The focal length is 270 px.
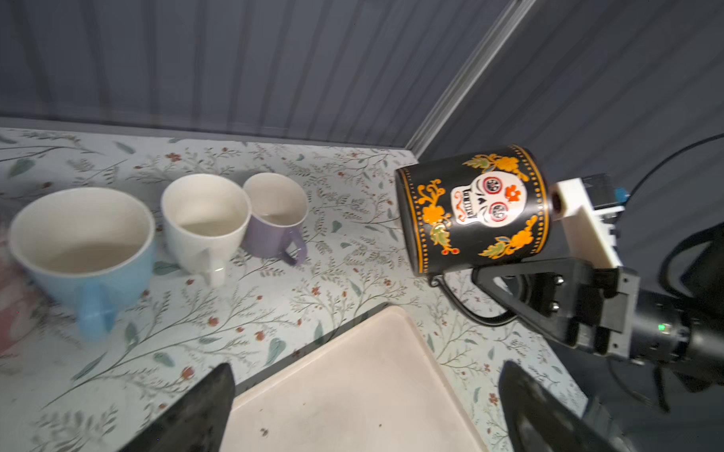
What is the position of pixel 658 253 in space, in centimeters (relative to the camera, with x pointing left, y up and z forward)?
(-54.1, -4.7, 47.8)

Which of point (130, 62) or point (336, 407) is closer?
point (336, 407)

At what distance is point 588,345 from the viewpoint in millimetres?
198

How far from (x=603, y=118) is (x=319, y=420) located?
2.263ft

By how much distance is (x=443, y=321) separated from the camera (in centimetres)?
48.8

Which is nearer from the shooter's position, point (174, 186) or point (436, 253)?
point (436, 253)

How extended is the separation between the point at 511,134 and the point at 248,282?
25.52 inches

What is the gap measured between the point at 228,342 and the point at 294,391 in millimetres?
94

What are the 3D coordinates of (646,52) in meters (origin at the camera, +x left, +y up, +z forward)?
(-0.499, 0.286, 0.459)

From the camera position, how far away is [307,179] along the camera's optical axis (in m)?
0.531

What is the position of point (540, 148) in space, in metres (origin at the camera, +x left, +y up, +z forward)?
(-0.406, 0.164, 0.600)

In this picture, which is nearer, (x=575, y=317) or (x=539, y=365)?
(x=575, y=317)

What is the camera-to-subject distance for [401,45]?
21.70 inches

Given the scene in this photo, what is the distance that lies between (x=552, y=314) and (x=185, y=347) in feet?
1.185

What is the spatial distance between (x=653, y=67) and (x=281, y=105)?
672 mm

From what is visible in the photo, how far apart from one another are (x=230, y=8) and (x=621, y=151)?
0.705 meters

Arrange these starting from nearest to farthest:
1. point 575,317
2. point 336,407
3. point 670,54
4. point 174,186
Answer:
point 575,317, point 174,186, point 336,407, point 670,54

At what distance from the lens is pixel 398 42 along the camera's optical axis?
21.29 inches

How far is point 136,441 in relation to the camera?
0.063 meters

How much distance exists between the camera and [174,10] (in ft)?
1.150

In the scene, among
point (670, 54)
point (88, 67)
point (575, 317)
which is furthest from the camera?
point (670, 54)

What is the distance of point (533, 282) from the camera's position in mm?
246

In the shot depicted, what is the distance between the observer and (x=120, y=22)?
1.109 ft
